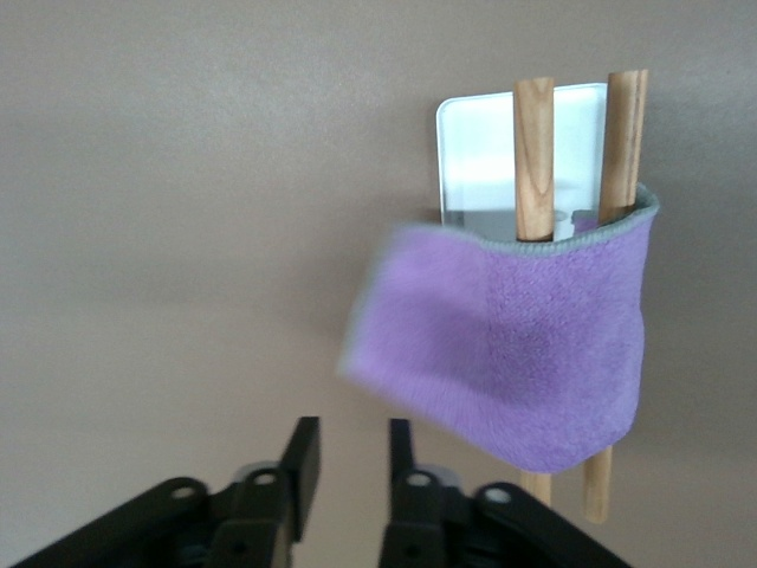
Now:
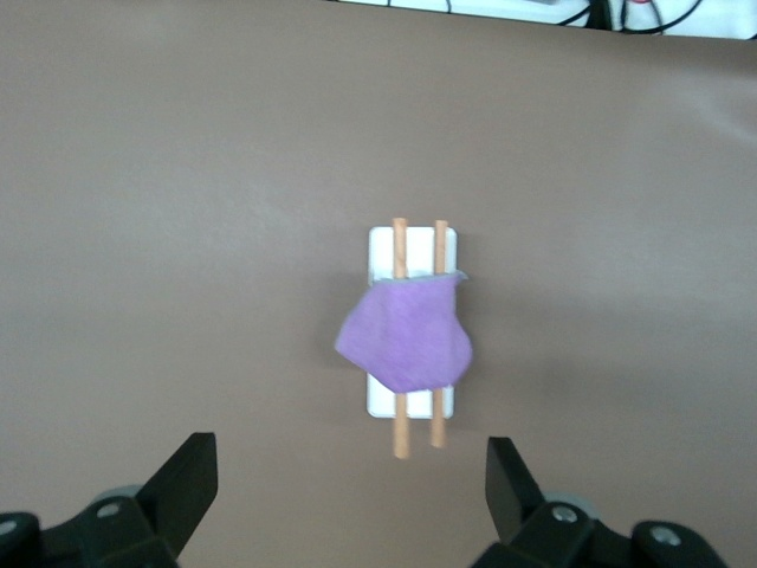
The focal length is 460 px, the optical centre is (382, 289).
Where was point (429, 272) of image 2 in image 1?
[561, 183]
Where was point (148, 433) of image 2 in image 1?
[128, 459]
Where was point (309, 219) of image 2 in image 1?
[312, 96]
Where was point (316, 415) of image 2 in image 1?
[368, 427]
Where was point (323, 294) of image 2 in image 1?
[357, 237]
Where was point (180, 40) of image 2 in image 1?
out of view
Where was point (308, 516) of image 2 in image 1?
[372, 551]
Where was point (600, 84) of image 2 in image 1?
out of view
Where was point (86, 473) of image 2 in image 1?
[63, 509]
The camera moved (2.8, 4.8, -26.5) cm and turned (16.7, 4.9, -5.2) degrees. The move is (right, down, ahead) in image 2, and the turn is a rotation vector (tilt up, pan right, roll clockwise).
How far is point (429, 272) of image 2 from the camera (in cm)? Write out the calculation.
Match in image 1: (561, 183)
Lens distortion: small
Without the rotation = (561, 183) rotated by (-16.7, -4.9, 5.2) degrees = (516, 334)
Parallax in x = 516 - 429 = 87 px
Pixels from centre = 516 - 382 = 134 px
Depth = (focal length × move right - pixels from centre × move ahead) / parallax = (460 × 2.8 - 134 × (-26.5)) / 87 = (1288 - (-3551)) / 87 = 4839 / 87 = 55.6 cm
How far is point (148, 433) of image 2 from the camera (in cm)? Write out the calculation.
Match in image 1: (128, 459)
Lens distortion: small
Without the rotation = (128, 459) rotated by (-16.7, -4.9, 5.2) degrees = (-2, 619)
Parallax in y = 619 - 433 = 186 px
Pixels from centre = 619 - 289 = 330 px
Depth = (focal length × move down - pixels from centre × move ahead) / parallax = (460 × 4.8 - 330 × (-26.5)) / 186 = (2208 - (-8745)) / 186 = 10953 / 186 = 58.9 cm
